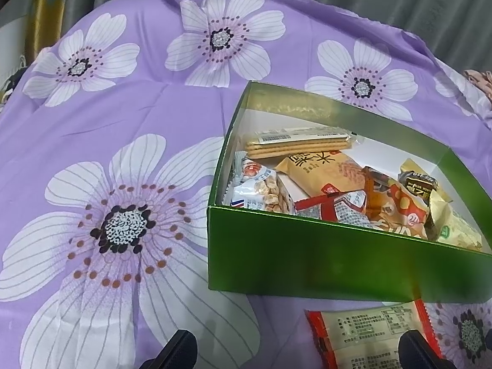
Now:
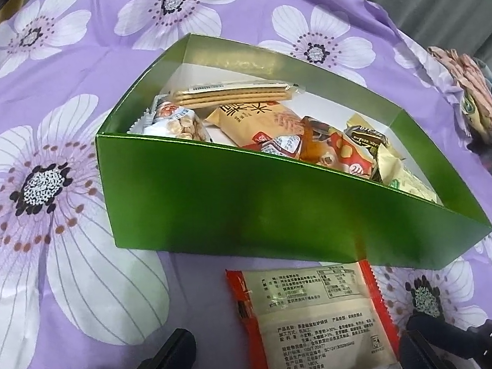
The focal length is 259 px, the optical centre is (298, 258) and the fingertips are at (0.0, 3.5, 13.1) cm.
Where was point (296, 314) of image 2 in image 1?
[366, 348]
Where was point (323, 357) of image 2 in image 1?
out of view
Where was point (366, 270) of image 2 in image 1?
[420, 308]
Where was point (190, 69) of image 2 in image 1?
[253, 115]
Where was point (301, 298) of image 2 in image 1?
[370, 335]
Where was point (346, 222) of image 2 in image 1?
[404, 270]
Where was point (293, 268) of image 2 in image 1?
[362, 308]
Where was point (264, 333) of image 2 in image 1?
[340, 364]
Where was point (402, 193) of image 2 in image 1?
[451, 247]
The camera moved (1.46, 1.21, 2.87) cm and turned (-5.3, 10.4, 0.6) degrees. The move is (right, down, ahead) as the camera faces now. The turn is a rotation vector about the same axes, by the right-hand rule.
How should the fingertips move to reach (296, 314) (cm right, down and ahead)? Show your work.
Match in image 1: (366, 348)
Lens distortion: too large to triangulate
Depth ~ 12.7 cm
Right of the camera = (x - centre x) * depth / focal length = (296 - 298) * 12.7 / 259 = -0.1 cm
Down from the camera = (y - centre y) * depth / focal length = (314 - 258) * 12.7 / 259 = 2.7 cm
Offset = (right, down, depth) - fingertips = (-0.1, 2.7, 12.7) - (0.0, 3.5, 13.1) = (-0.1, -0.8, -0.4) cm
Between the fingers? yes
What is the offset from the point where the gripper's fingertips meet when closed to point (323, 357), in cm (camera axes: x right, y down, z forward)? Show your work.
Match in image 1: out of view, so can't triangulate
Depth ~ 11.9 cm
Right of the camera ~ 1.2 cm
Down from the camera ~ 4.8 cm
Offset = (right, down, depth) - fingertips = (1.2, 4.8, 11.9) - (0.0, 3.5, 13.1) = (1.2, 1.3, -1.2) cm
Between the fingers? yes
